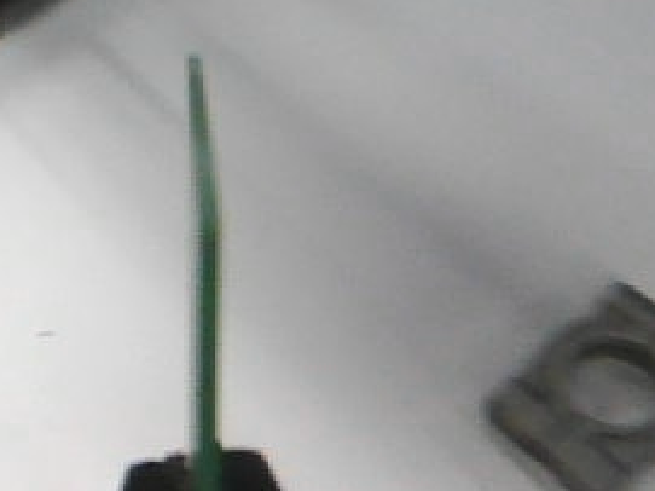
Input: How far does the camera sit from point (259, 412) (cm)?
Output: 33.2 centimetres
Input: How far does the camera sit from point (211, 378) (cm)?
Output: 13.9 centimetres
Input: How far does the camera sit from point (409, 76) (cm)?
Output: 39.4 centimetres
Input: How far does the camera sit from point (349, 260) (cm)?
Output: 35.8 centimetres
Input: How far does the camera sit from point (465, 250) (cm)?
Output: 35.7 centimetres
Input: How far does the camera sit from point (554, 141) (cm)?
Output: 37.6 centimetres
